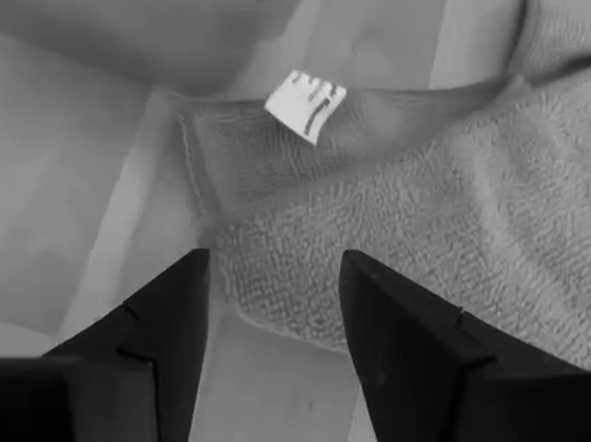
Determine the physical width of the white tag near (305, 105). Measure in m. 0.021
